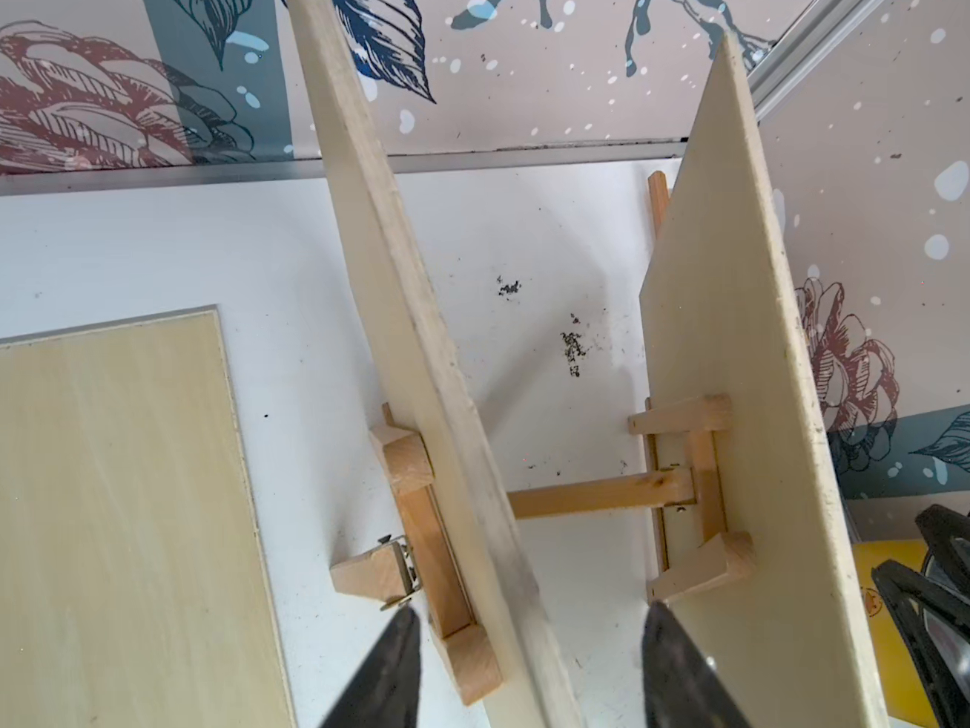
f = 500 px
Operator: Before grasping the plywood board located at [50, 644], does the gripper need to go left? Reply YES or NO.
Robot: YES
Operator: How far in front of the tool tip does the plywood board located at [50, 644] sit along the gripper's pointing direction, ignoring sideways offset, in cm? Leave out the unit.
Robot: 13.4
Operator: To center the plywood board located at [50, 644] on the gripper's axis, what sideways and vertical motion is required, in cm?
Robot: 29.6 to the left, 20.7 down
